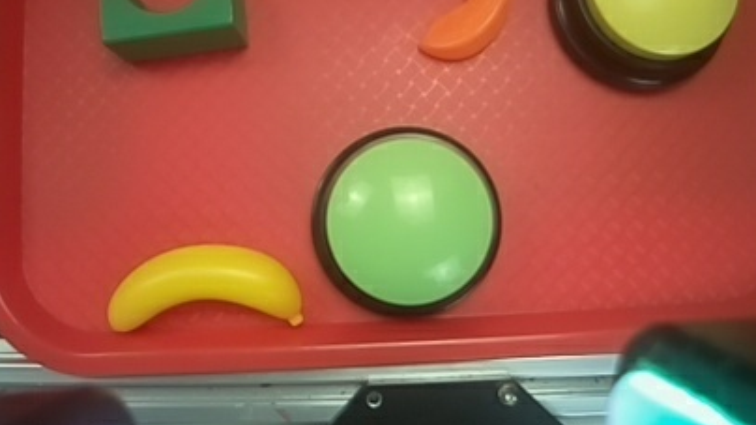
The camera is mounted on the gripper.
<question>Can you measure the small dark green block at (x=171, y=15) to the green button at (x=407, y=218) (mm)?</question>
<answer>About 135 millimetres.</answer>
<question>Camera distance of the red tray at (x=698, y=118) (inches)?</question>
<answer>About 11.6 inches.</answer>
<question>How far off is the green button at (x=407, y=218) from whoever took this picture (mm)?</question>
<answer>About 258 millimetres.</answer>
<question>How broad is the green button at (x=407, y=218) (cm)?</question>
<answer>About 8.0 centimetres.</answer>
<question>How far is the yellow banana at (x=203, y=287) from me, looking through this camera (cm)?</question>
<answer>About 26.6 centimetres.</answer>
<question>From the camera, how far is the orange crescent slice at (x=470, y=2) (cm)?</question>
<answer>About 28.7 centimetres.</answer>
